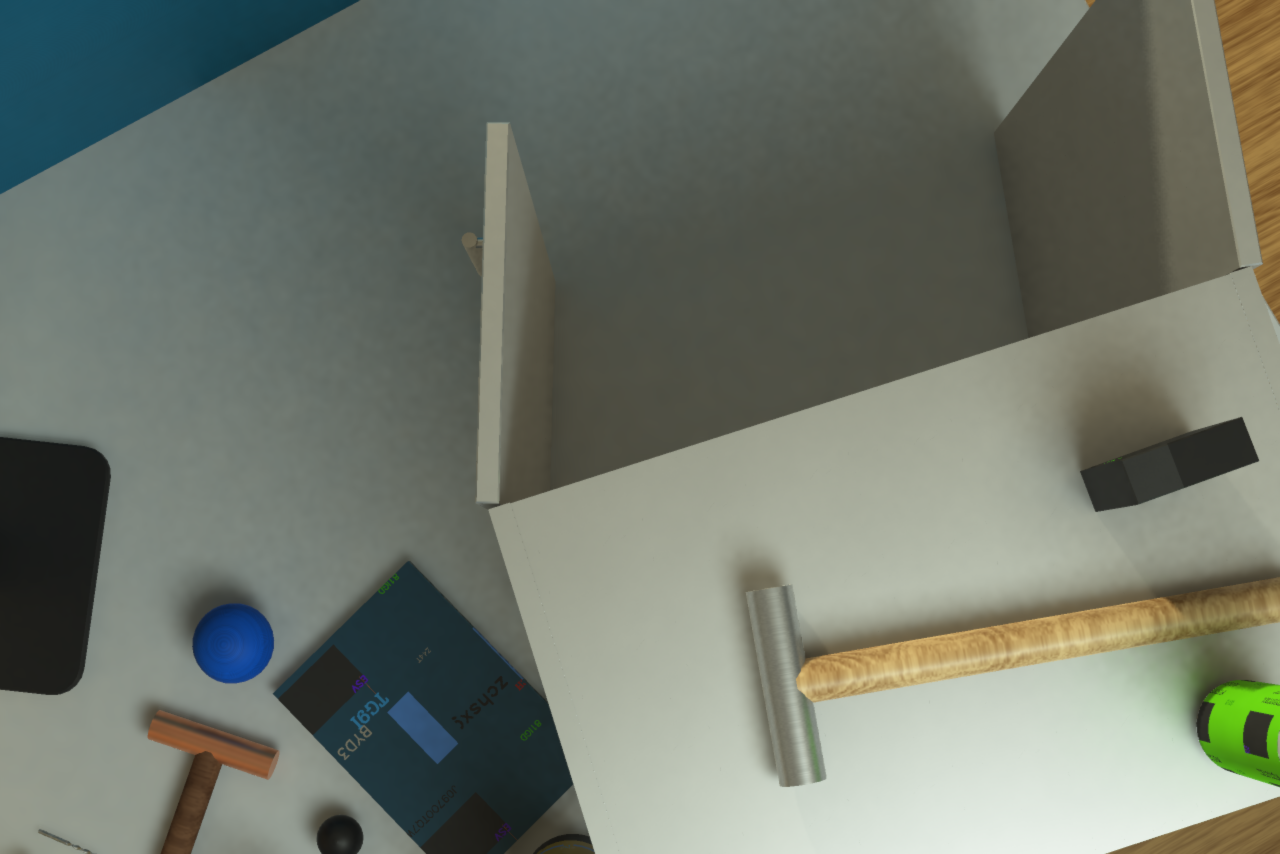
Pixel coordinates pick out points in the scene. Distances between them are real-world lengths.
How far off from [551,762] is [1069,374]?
670mm

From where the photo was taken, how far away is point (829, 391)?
152.7cm

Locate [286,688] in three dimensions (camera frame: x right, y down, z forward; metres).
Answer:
(-0.308, 0.228, 1.490)

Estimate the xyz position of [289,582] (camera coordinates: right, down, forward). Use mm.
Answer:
(-310, 138, 1512)

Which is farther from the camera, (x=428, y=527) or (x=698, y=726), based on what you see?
(x=428, y=527)

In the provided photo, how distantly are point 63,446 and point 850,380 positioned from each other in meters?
0.701

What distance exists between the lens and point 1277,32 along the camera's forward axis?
252.5 centimetres

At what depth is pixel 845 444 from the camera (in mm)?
992

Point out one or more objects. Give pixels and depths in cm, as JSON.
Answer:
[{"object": "ball", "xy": [340, 835], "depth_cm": 145.3}, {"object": "box", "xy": [1170, 465], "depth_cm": 90.5}]

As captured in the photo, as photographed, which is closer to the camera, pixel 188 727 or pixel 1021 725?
pixel 1021 725

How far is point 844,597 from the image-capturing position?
0.984 m

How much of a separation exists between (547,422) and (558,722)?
510mm

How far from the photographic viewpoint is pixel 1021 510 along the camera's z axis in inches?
38.90

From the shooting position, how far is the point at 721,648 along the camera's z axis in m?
0.981

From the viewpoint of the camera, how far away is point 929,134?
1.549m

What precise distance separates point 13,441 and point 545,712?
529 millimetres

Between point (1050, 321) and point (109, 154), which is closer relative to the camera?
point (1050, 321)

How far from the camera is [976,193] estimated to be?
1544 millimetres
